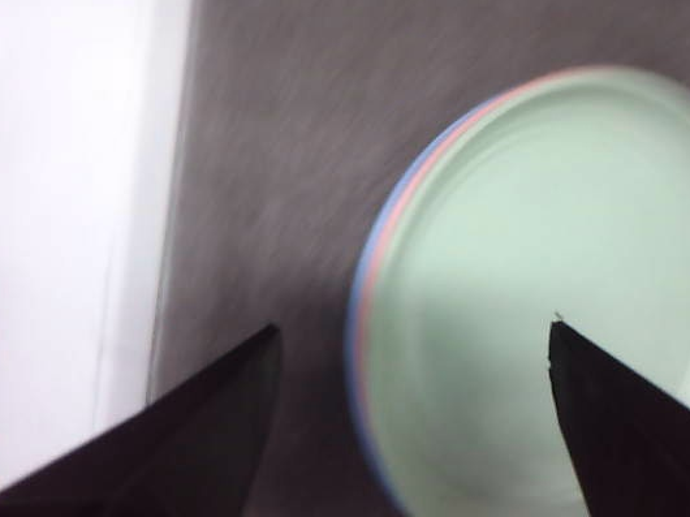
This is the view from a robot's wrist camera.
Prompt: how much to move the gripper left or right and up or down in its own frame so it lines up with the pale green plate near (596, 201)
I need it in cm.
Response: 8.7 cm right and 3.0 cm down.

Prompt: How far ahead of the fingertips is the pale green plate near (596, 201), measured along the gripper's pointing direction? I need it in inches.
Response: 6.3 in.

